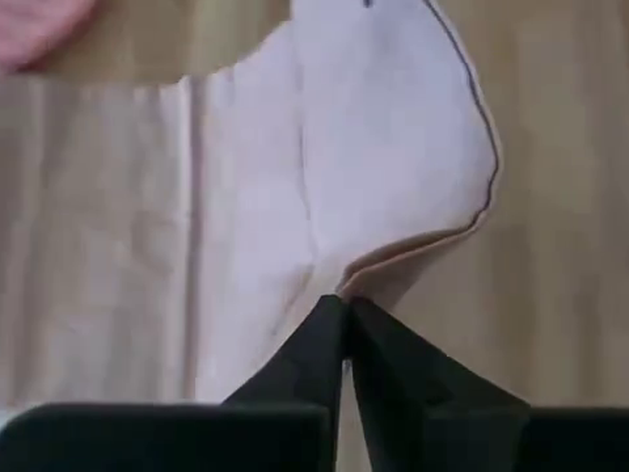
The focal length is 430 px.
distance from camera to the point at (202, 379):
10.5 inches
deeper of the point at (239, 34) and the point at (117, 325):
the point at (239, 34)
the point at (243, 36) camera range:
12.8 inches
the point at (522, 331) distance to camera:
11.2 inches
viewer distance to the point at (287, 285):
10.6 inches
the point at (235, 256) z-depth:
11.1 inches
